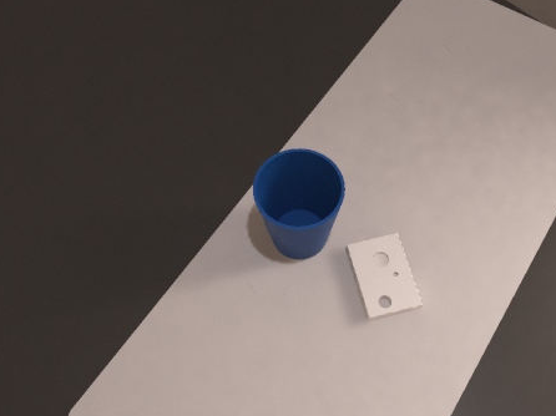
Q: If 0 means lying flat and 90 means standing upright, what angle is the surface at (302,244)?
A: Around 83°.
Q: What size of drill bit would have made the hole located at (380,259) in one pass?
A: Around 0.6 in.
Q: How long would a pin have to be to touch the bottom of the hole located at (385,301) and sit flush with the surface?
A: Around 0.4 in.
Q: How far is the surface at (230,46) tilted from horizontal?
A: Around 0°.
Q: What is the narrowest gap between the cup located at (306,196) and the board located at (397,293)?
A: Around 0.8 in.
